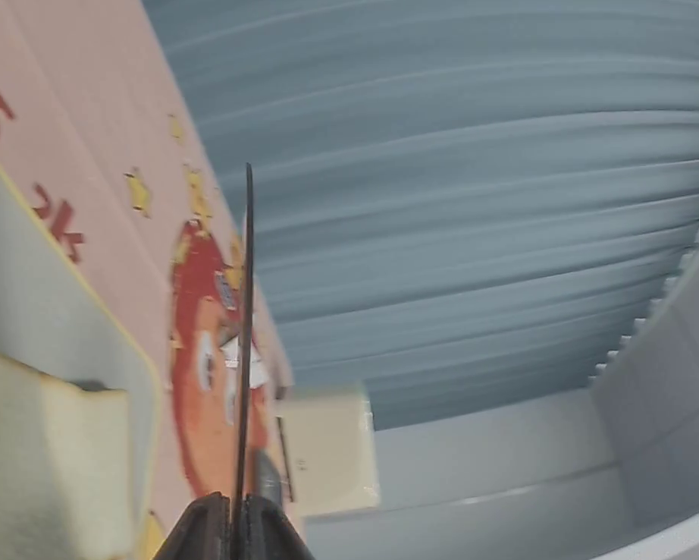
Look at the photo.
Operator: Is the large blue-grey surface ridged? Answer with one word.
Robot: Yes
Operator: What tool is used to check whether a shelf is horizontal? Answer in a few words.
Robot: A spirit level.
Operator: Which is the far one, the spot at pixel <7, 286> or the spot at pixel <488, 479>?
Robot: spot at pixel <488, 479>
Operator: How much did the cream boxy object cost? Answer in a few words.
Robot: Can't tell from the photo.
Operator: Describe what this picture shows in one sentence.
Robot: A tilted view from a gripper shows a pink surface printed with yellow stars and a red cartoon-like figure, with a cream boxy object and a ridged blue-grey surface beyond it.
